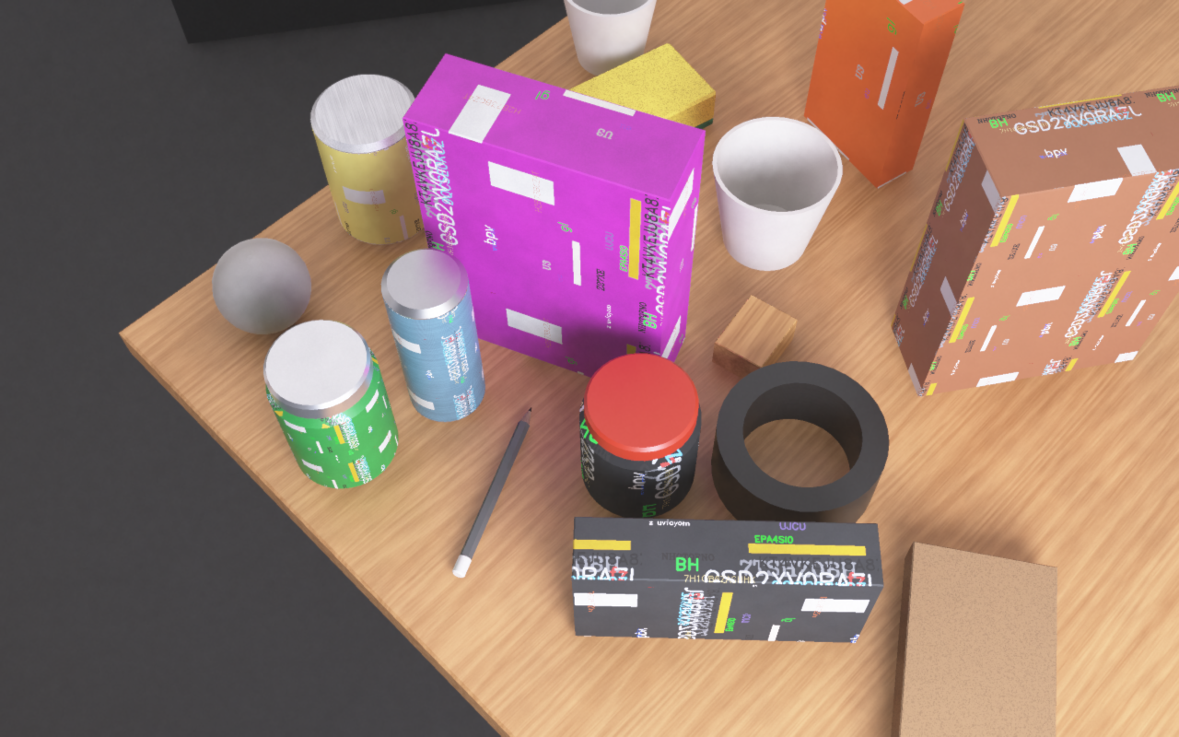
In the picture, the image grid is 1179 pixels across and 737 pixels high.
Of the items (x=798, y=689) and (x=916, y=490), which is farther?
(x=916, y=490)

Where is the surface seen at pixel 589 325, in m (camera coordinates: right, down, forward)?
(0.000, -0.028, 0.810)

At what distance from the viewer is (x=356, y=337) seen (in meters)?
0.76

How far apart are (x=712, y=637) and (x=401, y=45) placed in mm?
1563

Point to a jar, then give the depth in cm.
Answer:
(331, 403), 73.4 cm

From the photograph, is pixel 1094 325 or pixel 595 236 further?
pixel 1094 325

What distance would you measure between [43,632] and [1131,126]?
139.1cm

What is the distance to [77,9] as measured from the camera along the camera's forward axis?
2.15m

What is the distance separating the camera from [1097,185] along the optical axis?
2.230 ft

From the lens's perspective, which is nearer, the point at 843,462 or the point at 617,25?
the point at 843,462

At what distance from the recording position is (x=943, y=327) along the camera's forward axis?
787 mm

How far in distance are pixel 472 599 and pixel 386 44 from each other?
1512 millimetres

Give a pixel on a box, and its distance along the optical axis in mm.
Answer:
[1045, 243], 720 mm

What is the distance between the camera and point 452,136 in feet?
2.31

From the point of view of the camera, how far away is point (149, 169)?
6.412 ft

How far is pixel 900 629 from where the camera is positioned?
76.1 centimetres

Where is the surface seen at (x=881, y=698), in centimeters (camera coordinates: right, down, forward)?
(17.6, 19.9, 74.4)

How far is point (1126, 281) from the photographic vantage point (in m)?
0.77

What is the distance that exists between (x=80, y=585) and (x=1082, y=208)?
1339 mm
